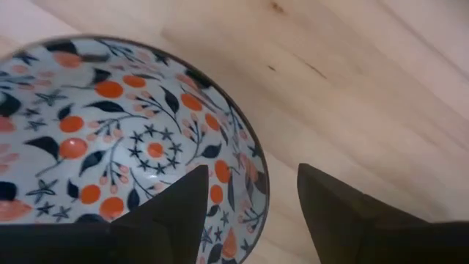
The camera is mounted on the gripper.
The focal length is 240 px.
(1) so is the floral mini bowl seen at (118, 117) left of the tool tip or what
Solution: Yes.
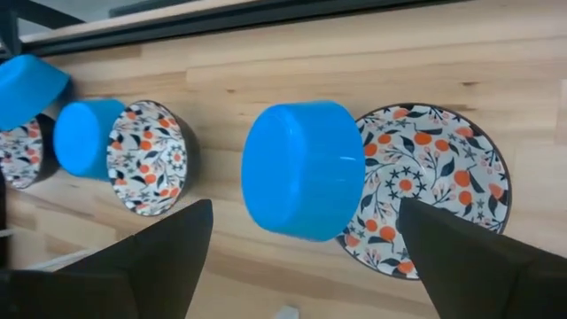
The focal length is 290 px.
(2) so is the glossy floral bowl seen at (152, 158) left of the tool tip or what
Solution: Yes.
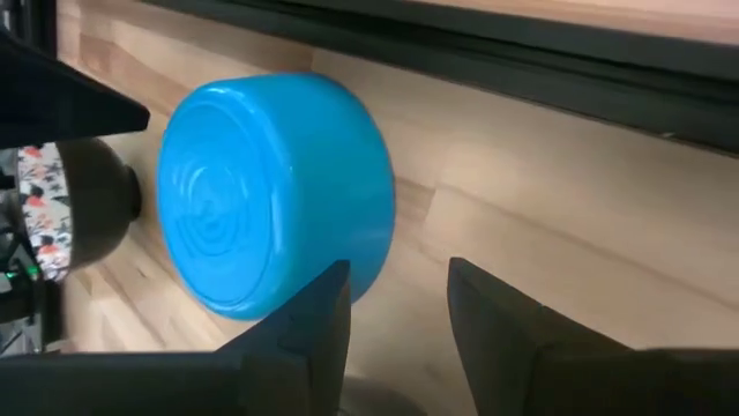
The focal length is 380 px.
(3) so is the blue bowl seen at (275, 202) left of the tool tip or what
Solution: Yes.
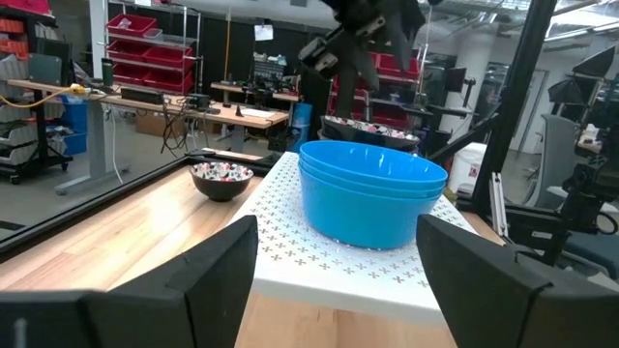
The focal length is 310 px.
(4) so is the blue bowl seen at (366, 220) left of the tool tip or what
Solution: No.
